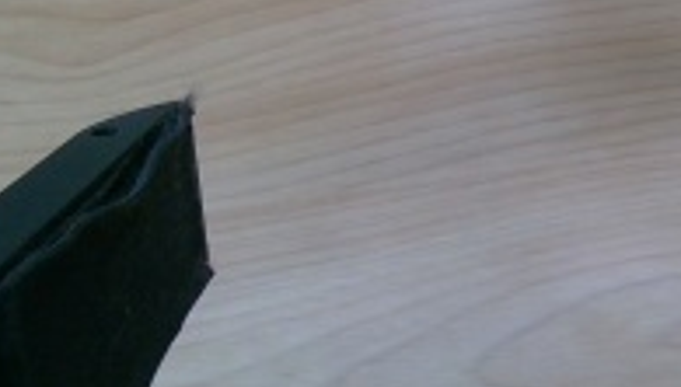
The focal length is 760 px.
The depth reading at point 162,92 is 0.19 metres.
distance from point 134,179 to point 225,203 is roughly 0.09 metres
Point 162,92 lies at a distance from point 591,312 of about 0.11 metres.
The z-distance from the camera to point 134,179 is 0.08 metres.
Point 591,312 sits 0.15 metres from the camera.
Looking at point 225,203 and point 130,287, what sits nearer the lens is point 130,287.
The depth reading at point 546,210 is 0.17 metres.
